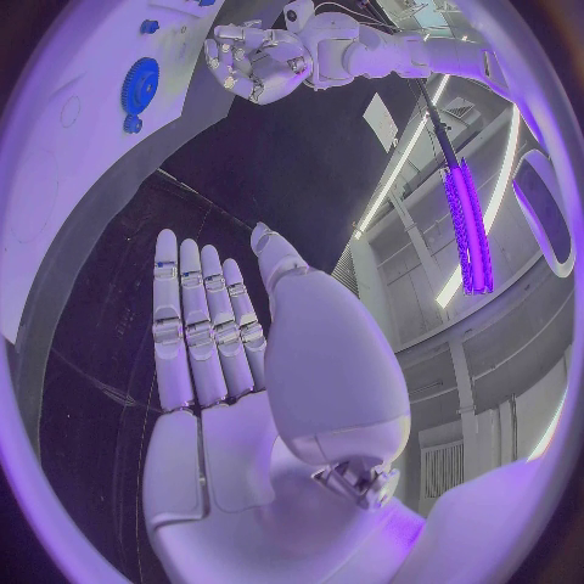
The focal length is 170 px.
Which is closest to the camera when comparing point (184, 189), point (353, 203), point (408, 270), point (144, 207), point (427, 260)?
point (144, 207)

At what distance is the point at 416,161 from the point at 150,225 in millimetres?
4027

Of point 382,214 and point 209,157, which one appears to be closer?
point 209,157

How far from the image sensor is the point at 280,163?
761 mm

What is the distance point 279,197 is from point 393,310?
2637 millimetres

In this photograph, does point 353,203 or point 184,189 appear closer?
point 184,189

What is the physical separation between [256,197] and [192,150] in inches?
15.07

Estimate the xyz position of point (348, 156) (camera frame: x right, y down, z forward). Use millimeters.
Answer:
(383, -665, 842)

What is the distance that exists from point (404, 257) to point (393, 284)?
462 mm

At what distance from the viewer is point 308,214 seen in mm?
943

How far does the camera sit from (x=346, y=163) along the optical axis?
0.86 metres

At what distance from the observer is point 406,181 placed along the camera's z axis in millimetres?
2512

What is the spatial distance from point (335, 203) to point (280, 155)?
1.385 feet

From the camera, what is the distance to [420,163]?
7.234ft

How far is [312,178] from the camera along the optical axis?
847 millimetres

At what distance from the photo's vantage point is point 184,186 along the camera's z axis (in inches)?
26.35

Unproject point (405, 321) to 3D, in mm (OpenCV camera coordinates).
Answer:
(1957, 403, 2265)

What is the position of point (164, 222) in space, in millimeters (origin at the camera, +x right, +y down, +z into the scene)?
(-556, -254, 609)

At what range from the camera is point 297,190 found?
85.7 cm

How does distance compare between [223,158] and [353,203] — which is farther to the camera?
[353,203]

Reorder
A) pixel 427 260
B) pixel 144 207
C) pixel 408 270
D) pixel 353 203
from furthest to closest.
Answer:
pixel 408 270
pixel 427 260
pixel 353 203
pixel 144 207

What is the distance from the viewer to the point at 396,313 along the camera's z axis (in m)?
2.47

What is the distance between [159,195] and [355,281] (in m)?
2.01
